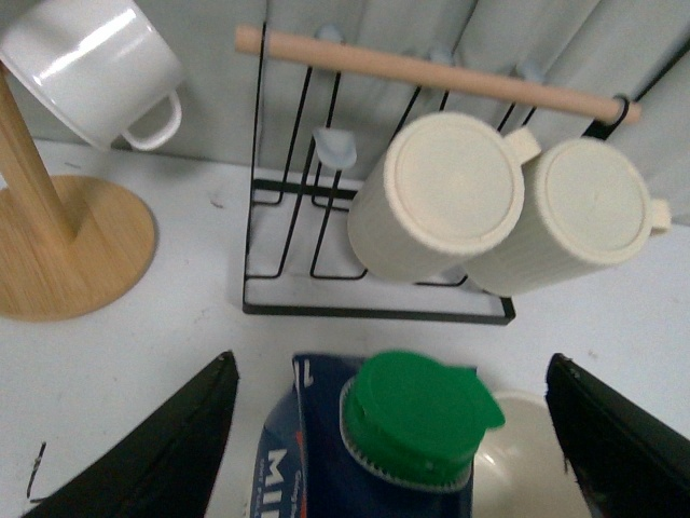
- Operator check: the cup at [90, 58] left or right of TCP?
- left
- From the fingertips, how far forward (along the gripper axis) is the cup at [90, 58]?
- 15.2 cm
- Looking at this wrist-camera photo, should the end effector go up or down to be pointed right at the cup at [90, 58]?
- up
